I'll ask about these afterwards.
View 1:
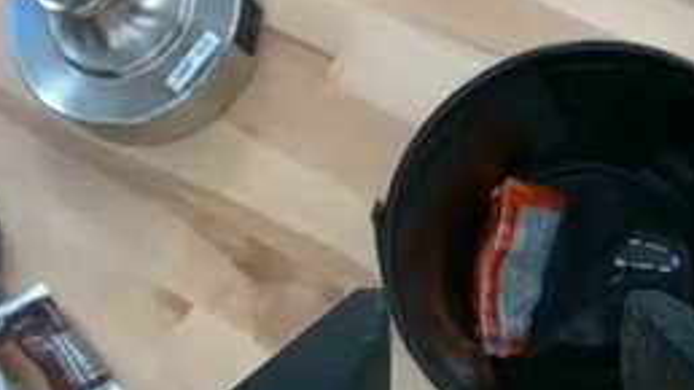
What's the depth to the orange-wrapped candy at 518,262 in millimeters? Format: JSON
{"answer_mm": 398}
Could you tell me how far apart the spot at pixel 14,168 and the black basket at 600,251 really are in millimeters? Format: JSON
{"answer_mm": 316}
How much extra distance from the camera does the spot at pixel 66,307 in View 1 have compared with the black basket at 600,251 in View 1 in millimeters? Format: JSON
{"answer_mm": 68}
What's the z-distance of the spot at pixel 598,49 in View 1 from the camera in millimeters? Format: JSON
{"answer_mm": 309}
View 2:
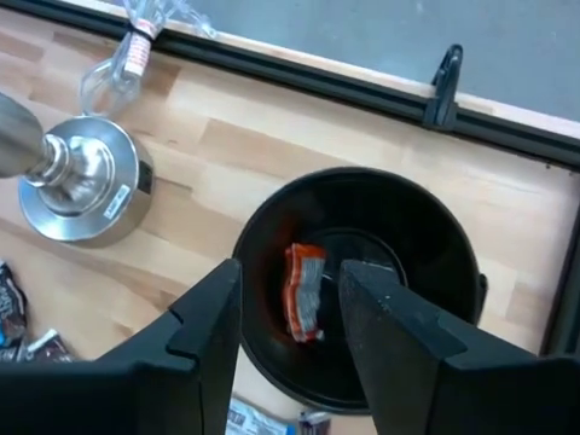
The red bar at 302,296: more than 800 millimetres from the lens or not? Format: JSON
{"answer": false}
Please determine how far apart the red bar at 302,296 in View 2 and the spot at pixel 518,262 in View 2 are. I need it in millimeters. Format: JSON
{"answer_mm": 184}
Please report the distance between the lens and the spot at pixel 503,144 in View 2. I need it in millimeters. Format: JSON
{"answer_mm": 353}
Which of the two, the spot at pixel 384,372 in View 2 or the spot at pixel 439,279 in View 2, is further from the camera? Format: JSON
{"answer": "spot at pixel 439,279 in View 2"}
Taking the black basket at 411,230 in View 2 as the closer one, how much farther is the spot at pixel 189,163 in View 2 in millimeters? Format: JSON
{"answer_mm": 88}
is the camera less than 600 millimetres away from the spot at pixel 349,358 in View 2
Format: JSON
{"answer": true}
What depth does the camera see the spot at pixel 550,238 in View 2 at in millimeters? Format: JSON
{"answer_mm": 343}
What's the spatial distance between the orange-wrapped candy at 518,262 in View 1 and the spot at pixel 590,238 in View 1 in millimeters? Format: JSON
{"answer_mm": 39}
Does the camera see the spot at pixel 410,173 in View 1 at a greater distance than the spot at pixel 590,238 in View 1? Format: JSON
{"answer": false}
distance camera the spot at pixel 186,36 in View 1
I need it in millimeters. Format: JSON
{"answer_mm": 444}
